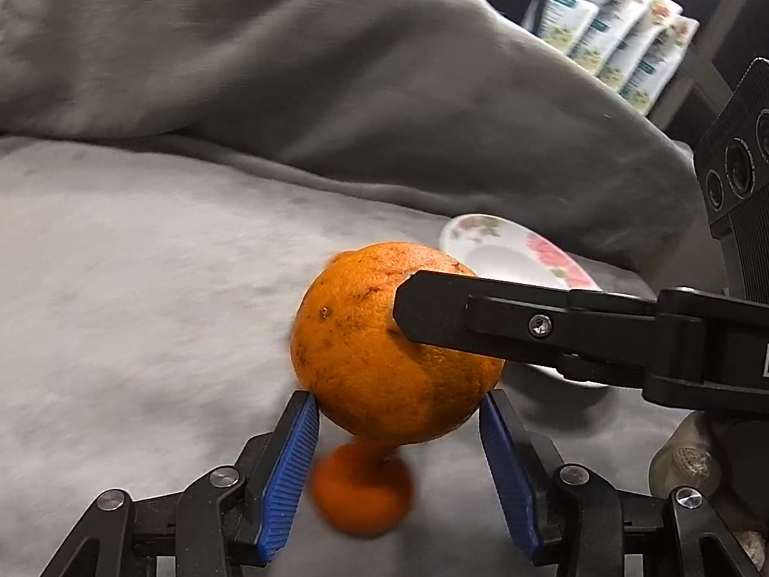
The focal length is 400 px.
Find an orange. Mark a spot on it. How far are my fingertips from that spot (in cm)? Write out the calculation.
Where the fingertips would meet: at (398, 399), depth ≈ 13.1 cm
Orange: at (383, 387), depth ≈ 11.0 cm
Ahead = object depth − fingertip depth = 11.0 − 13.1 = -2.1 cm
Right of the fingertips ≈ -0.4 cm
Down from the fingertips ≈ -0.9 cm
Total distance = √(ahead² + right² + down²) = √((-2.1)² + (-0.4)² + (-0.9)²) = 2.3 cm
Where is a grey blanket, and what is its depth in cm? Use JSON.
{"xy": [260, 31], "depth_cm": 22.4}
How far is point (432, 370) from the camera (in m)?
0.110
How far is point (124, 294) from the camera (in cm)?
17.8
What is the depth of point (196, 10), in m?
0.201
